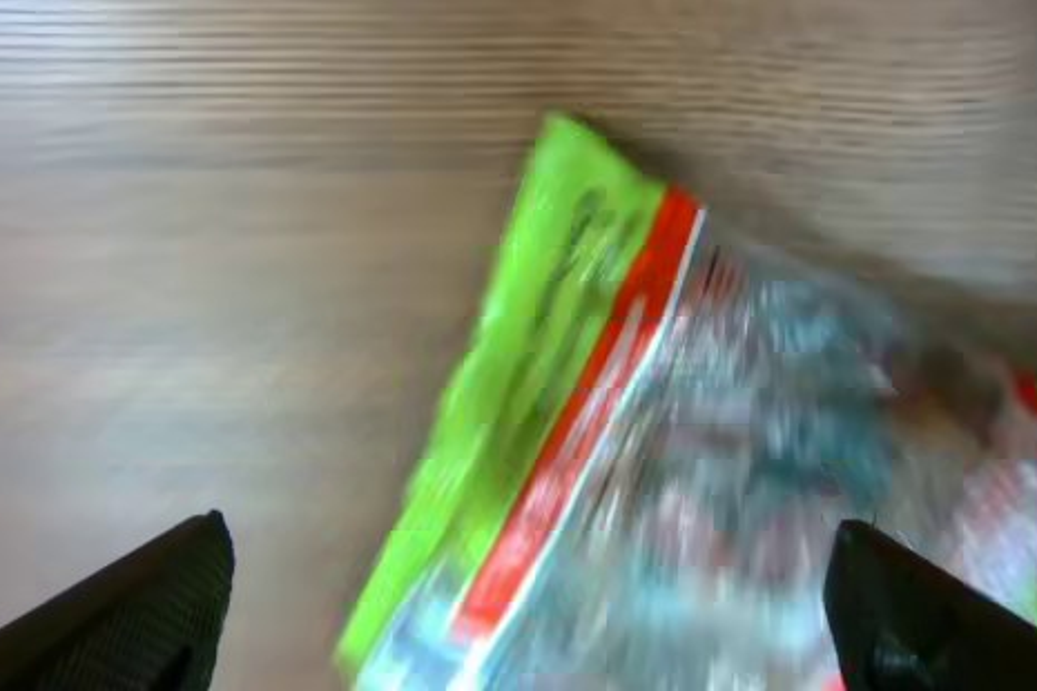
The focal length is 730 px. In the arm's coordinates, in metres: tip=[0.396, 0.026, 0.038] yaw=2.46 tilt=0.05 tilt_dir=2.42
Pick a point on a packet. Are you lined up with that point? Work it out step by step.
Packet: pixel (705, 404)
Spot straight below the gripper: (519, 401)
Offset right in the image ≈ 0.032 m
Offset up in the image ≈ 0.000 m
Image right, in the arm's axes = (cos(yaw), sin(yaw)) = (cos(2.46), sin(2.46)) = (-0.777, 0.630)
Image up, in the arm's axes = (-sin(yaw), cos(yaw)) = (-0.630, -0.777)
Move = offset right × image right + offset up × image up = 0.032 × (-0.777, 0.630) + 0.000 × (-0.630, -0.777) = (-0.025, 0.020) m
Target = tip + move = (0.396, 0.026) + (-0.025, 0.020) = (0.371, 0.046) m
Distance to move = √((-0.025)² + 0.020²) = 0.032 m
Lined up (within 0.02 m)? 0.032 ≥ 0.02, so no
